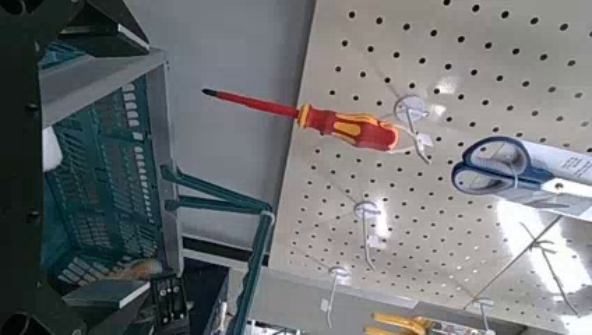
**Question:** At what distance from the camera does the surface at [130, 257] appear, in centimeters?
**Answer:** around 41.4cm

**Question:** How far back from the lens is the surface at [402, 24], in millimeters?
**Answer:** around 312mm

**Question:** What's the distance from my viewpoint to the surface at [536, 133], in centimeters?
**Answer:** around 36.0cm

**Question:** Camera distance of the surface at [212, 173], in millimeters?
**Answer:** around 514mm

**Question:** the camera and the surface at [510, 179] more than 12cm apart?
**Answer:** yes

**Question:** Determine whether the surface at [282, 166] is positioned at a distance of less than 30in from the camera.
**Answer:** yes

